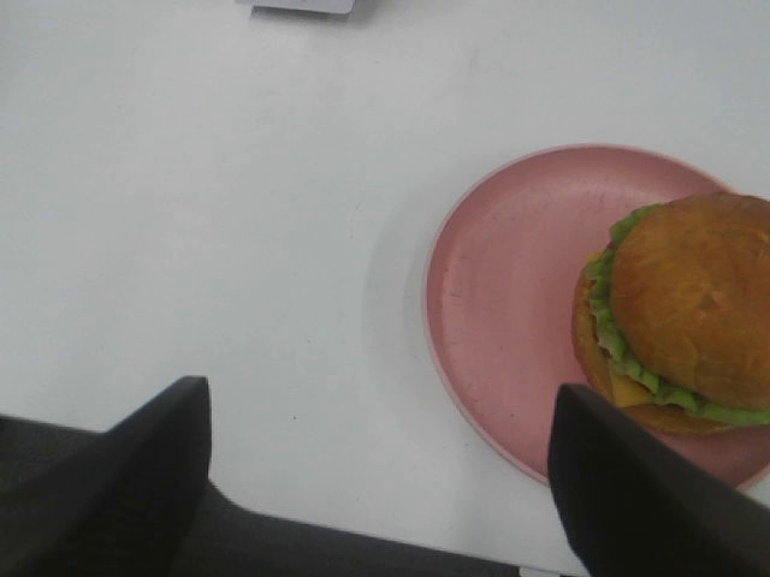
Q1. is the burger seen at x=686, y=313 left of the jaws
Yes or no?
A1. no

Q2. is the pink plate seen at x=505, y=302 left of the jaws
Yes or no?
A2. no

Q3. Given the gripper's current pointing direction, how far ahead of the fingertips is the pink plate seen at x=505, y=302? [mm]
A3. 197 mm

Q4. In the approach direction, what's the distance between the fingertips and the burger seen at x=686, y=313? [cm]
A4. 10.5 cm

